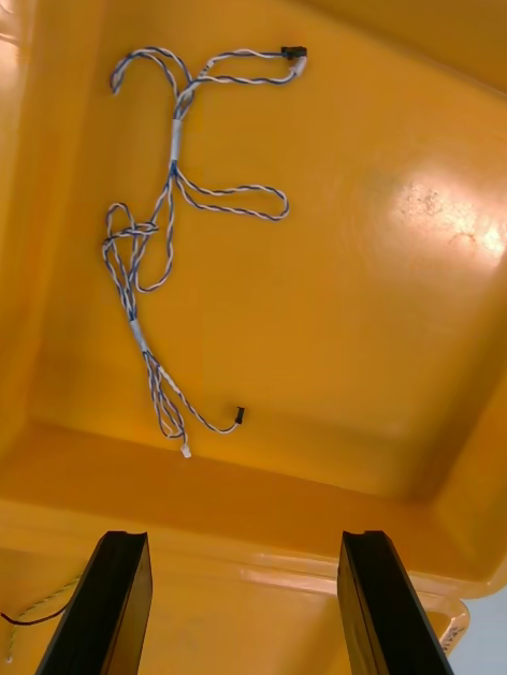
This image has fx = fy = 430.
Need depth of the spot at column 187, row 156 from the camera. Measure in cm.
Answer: Approx. 22.4 cm.
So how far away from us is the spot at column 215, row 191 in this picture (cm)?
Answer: Approx. 23.1 cm.
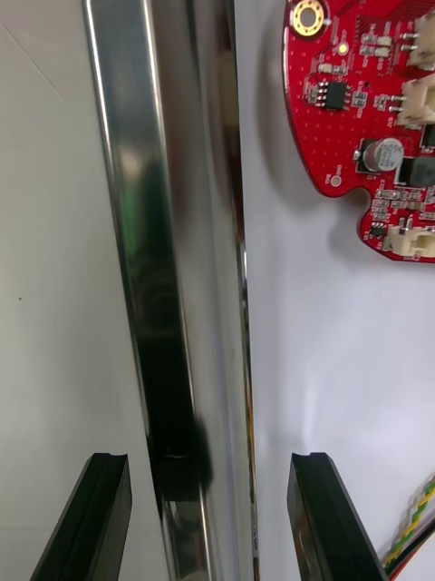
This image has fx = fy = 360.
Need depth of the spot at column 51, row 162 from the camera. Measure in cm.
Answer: Approx. 9.5 cm.
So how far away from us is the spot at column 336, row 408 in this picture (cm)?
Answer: Approx. 10.5 cm.
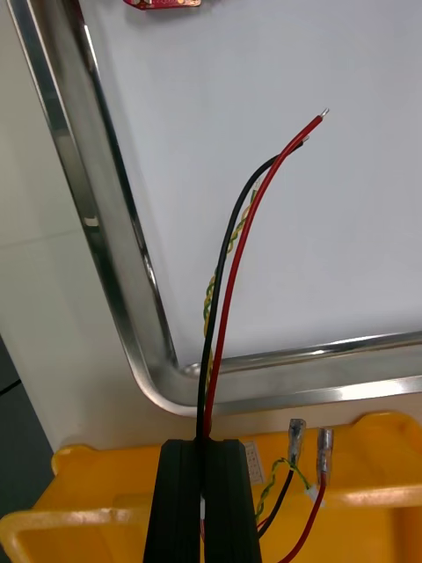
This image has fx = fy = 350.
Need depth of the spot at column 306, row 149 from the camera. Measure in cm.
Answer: Approx. 19.3 cm.
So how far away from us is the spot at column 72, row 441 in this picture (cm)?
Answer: Approx. 29.1 cm.
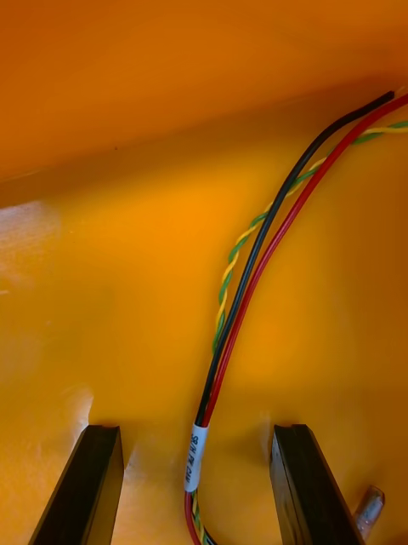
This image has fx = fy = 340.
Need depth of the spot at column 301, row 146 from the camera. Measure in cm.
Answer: Approx. 8.2 cm.
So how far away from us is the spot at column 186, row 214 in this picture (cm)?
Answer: Approx. 8.6 cm.
